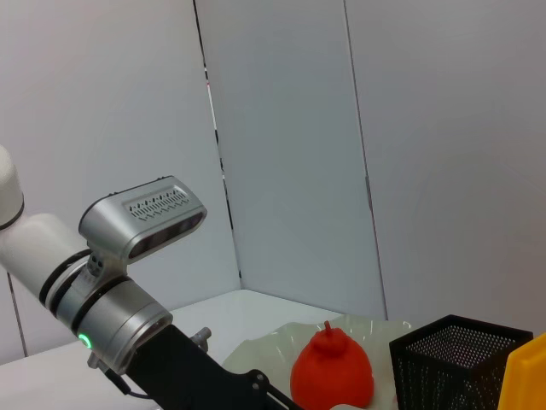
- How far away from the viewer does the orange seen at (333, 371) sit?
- 50.5 centimeters
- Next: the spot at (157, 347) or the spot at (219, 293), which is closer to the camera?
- The spot at (157, 347)
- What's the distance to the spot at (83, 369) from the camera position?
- 74.2 centimeters
